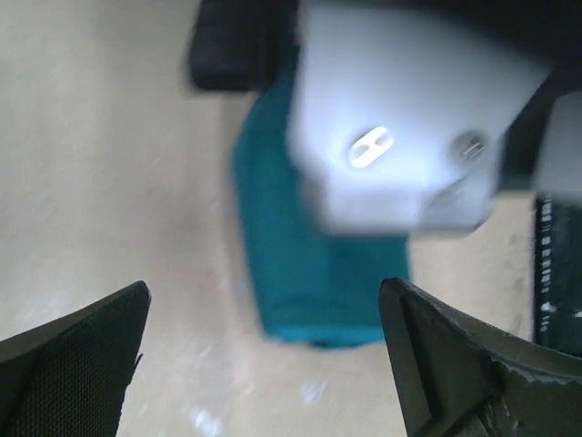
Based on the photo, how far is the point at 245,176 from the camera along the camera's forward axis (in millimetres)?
227

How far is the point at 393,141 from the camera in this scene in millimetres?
74

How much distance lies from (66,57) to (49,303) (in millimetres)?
135

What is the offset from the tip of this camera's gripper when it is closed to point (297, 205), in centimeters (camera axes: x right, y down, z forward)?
(1.2, -3.4, 7.6)

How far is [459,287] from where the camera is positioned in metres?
0.28

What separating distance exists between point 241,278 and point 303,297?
41 mm

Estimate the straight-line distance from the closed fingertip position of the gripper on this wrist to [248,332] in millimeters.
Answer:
106

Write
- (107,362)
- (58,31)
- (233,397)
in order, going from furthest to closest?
(233,397) > (58,31) > (107,362)

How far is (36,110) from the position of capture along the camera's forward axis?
0.686 ft

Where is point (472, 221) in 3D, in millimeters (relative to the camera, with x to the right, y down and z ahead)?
(38, 1, 81)

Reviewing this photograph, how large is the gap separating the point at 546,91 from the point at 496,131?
11mm

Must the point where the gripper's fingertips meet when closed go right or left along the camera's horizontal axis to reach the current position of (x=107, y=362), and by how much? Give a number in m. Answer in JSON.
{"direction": "left", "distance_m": 0.045}

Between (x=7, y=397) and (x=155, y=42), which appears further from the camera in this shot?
(x=155, y=42)

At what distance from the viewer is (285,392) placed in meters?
0.25

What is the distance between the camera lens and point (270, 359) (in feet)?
0.81

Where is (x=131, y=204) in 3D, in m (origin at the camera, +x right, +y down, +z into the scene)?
(-0.091, -0.008, 0.223)

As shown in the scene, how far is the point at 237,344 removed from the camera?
0.24 meters

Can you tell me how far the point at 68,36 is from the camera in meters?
0.21

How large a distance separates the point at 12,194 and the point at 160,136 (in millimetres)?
84

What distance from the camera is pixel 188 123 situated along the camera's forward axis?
0.754 feet

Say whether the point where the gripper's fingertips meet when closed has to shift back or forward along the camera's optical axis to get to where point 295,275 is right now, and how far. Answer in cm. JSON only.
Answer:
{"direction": "forward", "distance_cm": 7.8}

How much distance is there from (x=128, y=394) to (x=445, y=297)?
0.713 ft

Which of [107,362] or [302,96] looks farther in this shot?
[107,362]

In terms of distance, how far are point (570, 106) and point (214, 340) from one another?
0.21m

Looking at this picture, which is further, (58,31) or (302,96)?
(58,31)

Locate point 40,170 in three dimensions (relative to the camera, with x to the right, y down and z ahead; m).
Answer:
(-0.136, -0.026, 0.210)

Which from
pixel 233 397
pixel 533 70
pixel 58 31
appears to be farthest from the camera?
pixel 233 397
